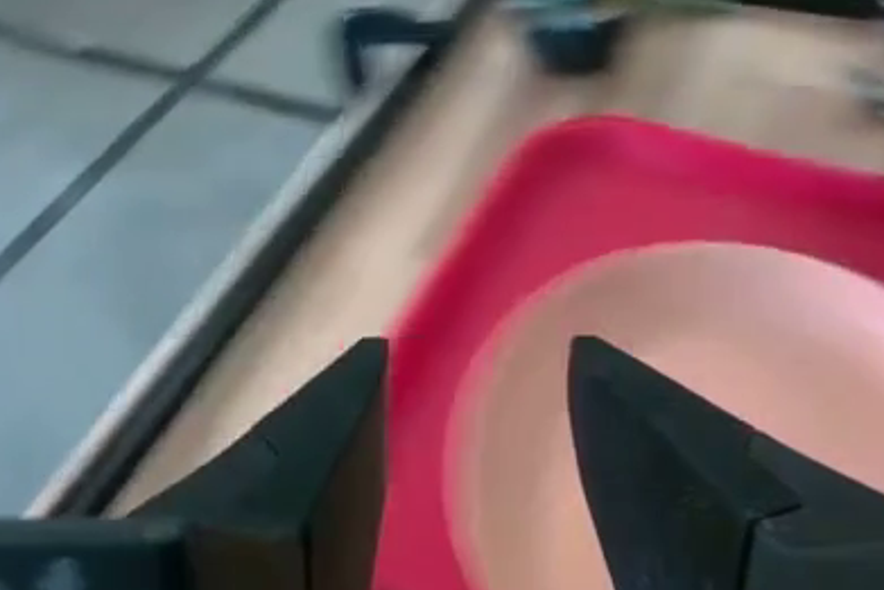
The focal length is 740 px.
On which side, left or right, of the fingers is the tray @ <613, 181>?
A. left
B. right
B. right
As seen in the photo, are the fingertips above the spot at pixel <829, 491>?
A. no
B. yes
B. yes
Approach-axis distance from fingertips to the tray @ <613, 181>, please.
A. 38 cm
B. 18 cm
A. 38 cm
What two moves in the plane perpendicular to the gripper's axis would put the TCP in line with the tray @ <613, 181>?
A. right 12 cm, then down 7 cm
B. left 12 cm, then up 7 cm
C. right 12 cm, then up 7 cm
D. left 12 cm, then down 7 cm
A. right 12 cm, then down 7 cm
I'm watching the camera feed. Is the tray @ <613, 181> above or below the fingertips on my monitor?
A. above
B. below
A. above
